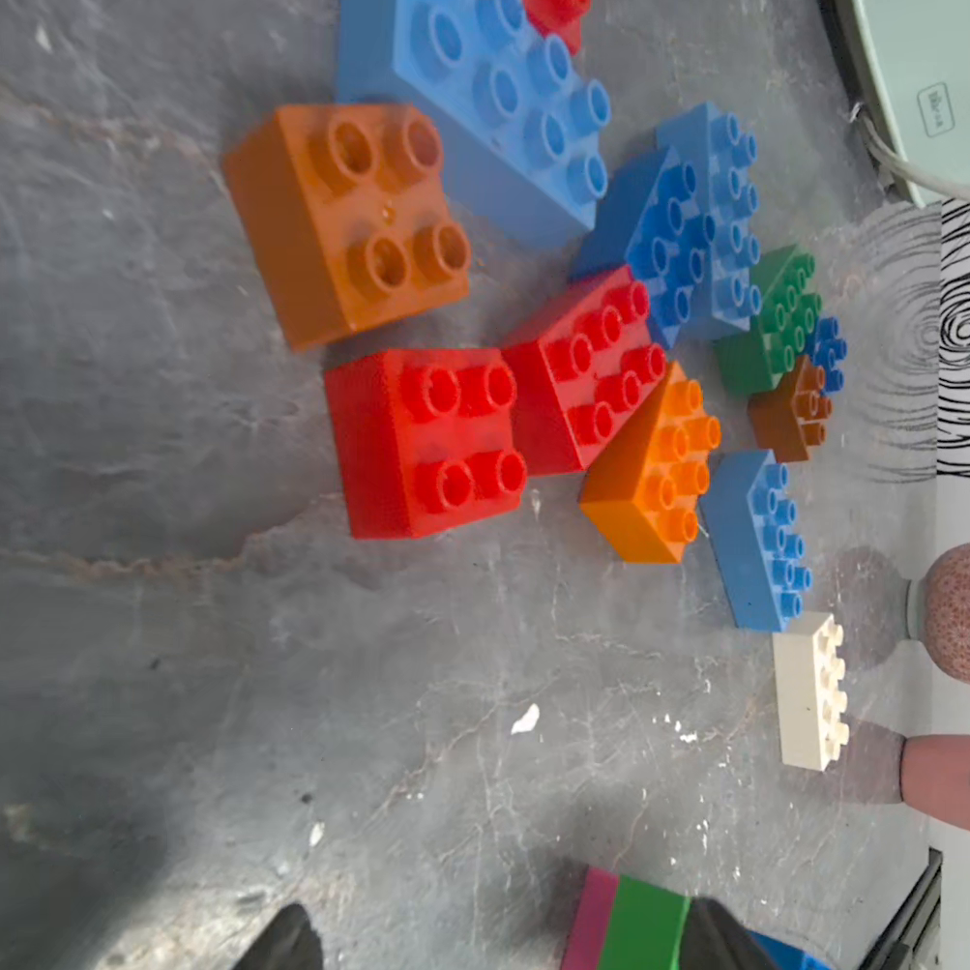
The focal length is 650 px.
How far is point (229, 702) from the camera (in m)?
0.111
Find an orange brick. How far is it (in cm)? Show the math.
Pixel: (359, 240)
Edge pixels: (250, 242), (440, 181)
Apparent size = sqrt((440 - 250)^2 + (242 - 181)^2) = 200 px
Actual size: about 3.6 cm
Distance from the camera = focal length * actual size / apparent size = 650 * 3.6 / 200 = 11.7 cm
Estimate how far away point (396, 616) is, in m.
0.138
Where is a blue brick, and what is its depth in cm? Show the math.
Pixel: (746, 510)
Edge pixels: (733, 454), (777, 632)
Apparent size = sqrt((777 - 733)^2 + (632 - 454)^2) = 183 px
Actual size: about 7.0 cm
Distance from the camera = focal length * actual size / apparent size = 650 * 7.0 / 183 = 24.9 cm
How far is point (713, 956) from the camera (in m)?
0.081
